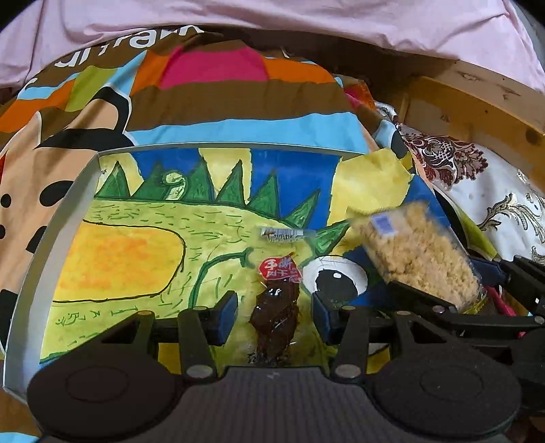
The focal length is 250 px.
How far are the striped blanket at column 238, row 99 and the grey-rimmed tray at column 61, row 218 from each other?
~24.4cm
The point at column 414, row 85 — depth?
~41.2cm
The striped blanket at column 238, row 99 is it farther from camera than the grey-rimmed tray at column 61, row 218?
yep
